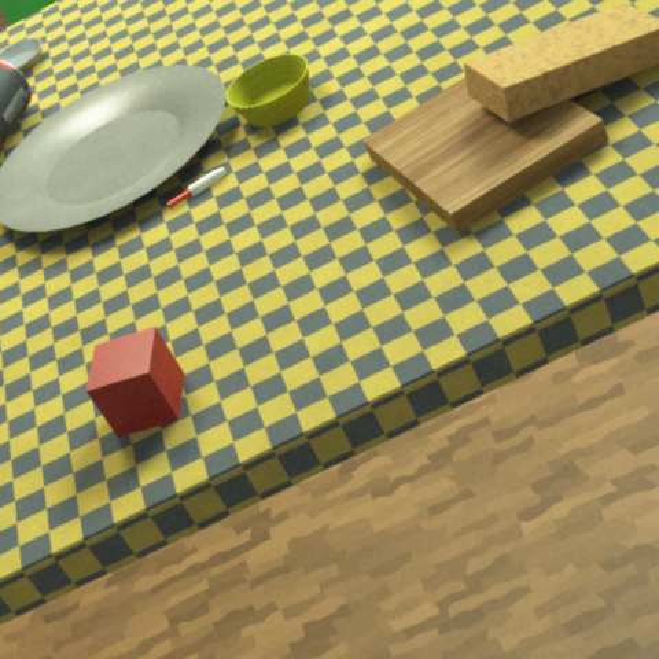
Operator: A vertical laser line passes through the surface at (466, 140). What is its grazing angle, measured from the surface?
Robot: 90 deg
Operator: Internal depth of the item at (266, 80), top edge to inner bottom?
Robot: 20 mm
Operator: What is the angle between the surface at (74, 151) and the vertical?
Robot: 89 deg
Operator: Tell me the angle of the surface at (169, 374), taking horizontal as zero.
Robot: 90 deg
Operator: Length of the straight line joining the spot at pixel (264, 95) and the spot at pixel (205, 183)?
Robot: 101 mm
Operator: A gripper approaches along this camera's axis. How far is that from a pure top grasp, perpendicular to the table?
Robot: 53 deg
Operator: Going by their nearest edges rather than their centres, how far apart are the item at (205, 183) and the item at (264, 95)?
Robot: 46 mm
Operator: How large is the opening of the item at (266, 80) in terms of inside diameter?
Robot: 60 mm
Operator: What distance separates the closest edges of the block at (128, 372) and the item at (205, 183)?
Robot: 172 mm
